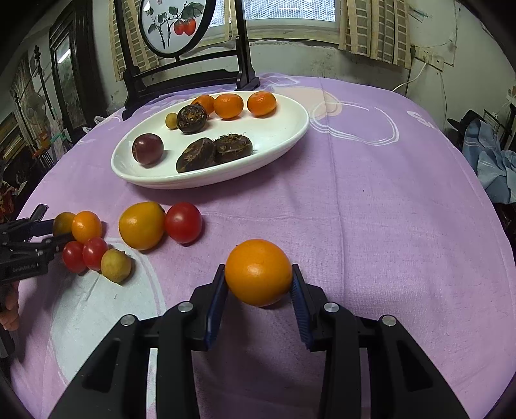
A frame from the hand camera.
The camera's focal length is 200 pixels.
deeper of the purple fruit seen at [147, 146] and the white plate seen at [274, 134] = white plate
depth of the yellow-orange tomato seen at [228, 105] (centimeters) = 25.2
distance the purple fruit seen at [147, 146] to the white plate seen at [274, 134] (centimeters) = 15.2
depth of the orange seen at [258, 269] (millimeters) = 96
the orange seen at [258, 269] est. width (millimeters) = 34
